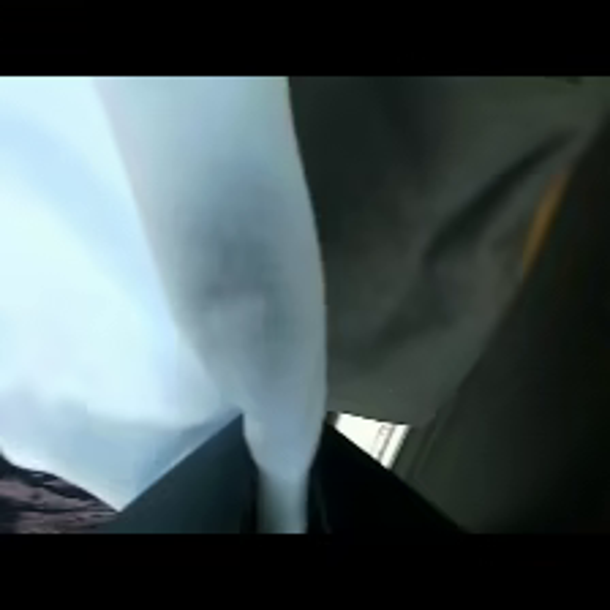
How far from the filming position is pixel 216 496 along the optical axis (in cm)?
11.3

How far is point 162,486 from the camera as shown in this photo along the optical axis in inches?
4.49

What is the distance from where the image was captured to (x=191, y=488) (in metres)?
0.114
